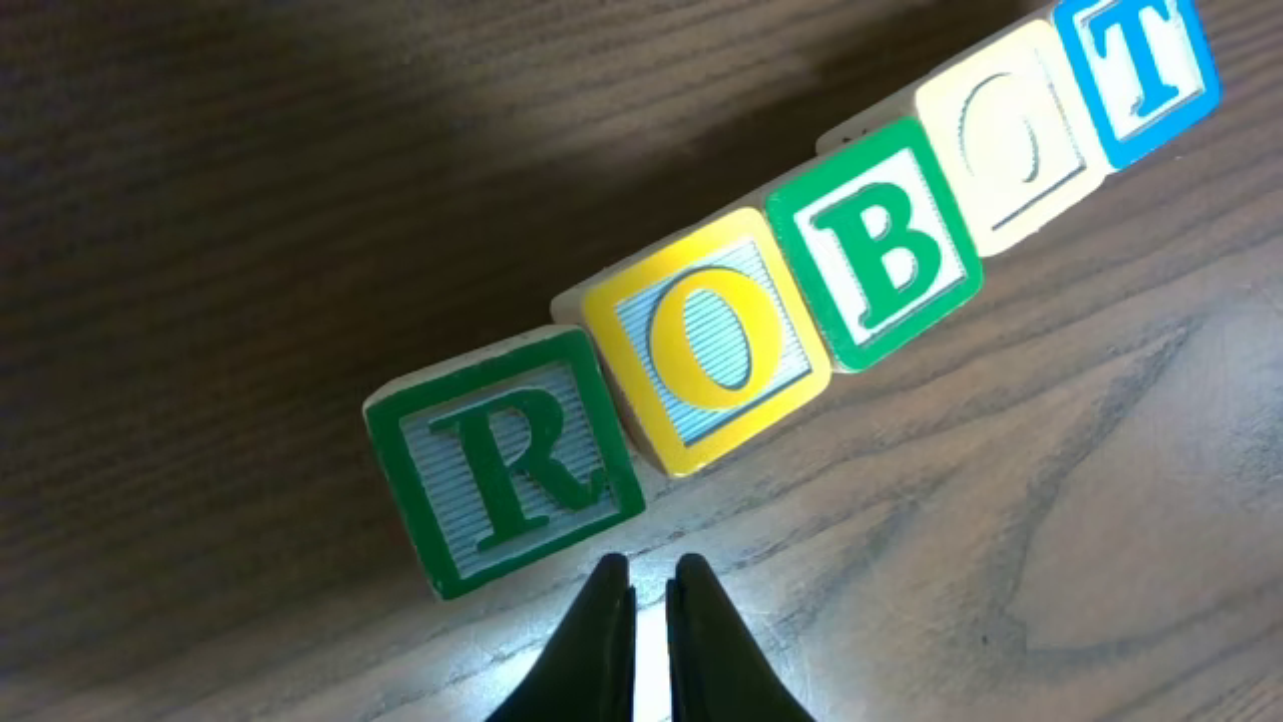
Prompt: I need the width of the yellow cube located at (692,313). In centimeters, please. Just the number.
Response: 3.0

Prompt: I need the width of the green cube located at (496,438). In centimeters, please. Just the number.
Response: 2.9

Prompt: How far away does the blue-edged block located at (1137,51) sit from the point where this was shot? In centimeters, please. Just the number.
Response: 10.9

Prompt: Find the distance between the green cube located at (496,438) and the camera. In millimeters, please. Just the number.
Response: 84

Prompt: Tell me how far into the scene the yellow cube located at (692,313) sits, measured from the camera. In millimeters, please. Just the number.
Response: 90

